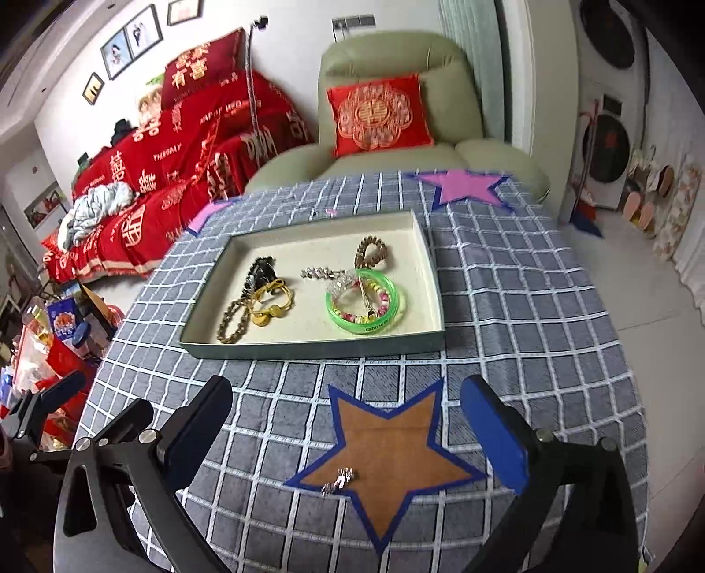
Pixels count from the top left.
1. Is pixel 194,364 further back in the scene than pixel 169,195? (yes/no)
No.
2. Distance between pixel 169,195 and pixel 165,364 please
No need to be exact. Reply in plain English.
About 123 centimeters, straight-line.
3. Quick check: how far is pixel 311,112 from pixel 253,349? No need to be exact. Reply in plain English.
Straight line: 172 centimeters.
